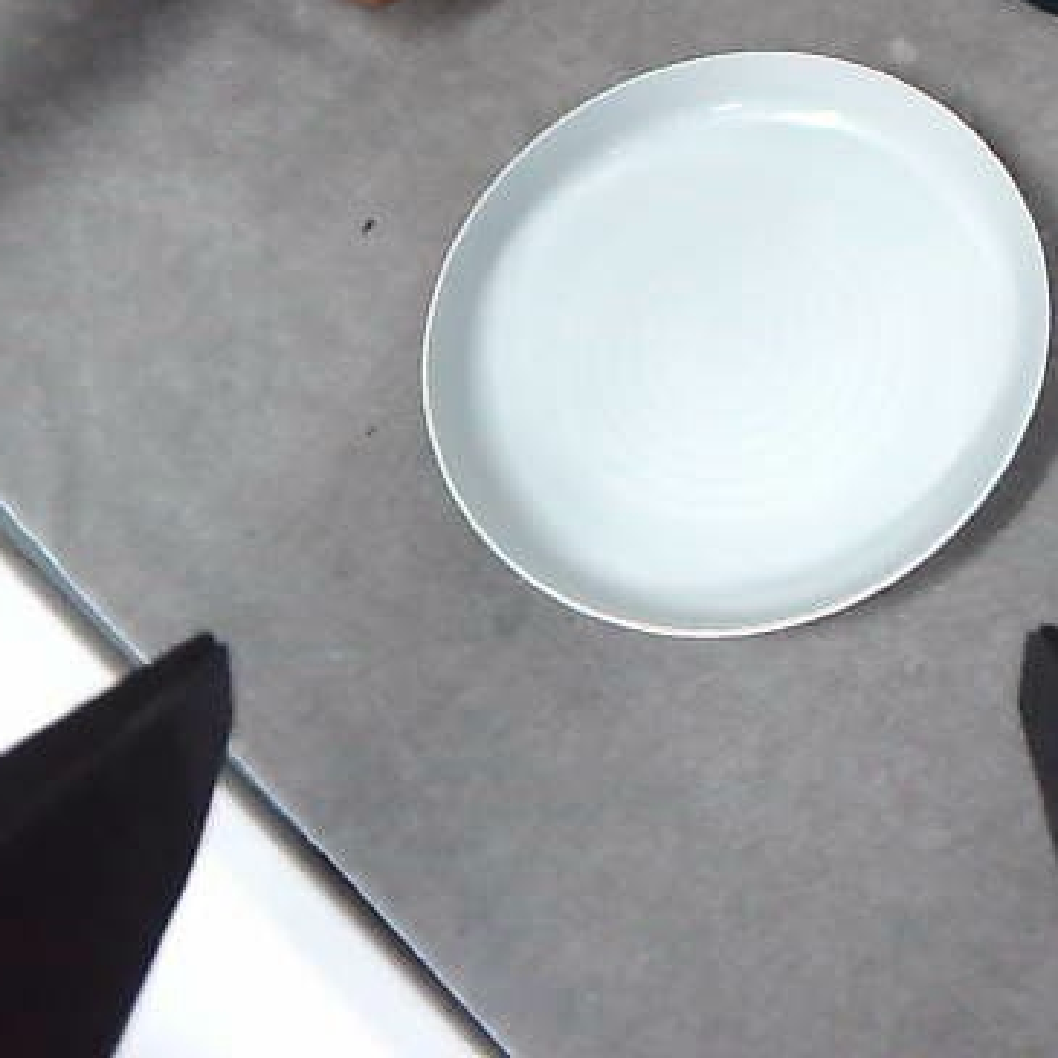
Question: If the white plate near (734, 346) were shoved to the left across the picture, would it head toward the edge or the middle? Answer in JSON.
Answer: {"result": "the middle"}

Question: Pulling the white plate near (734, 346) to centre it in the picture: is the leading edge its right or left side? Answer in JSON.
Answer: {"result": "left"}

